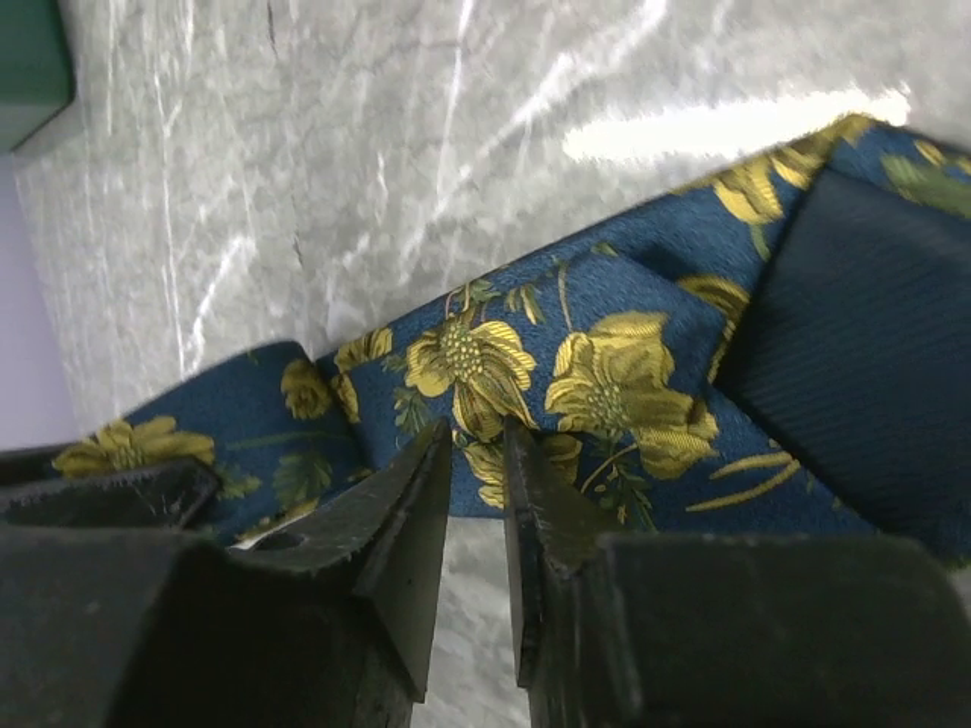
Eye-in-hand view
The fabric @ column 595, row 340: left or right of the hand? right
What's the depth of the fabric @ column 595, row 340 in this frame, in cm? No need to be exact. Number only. 12
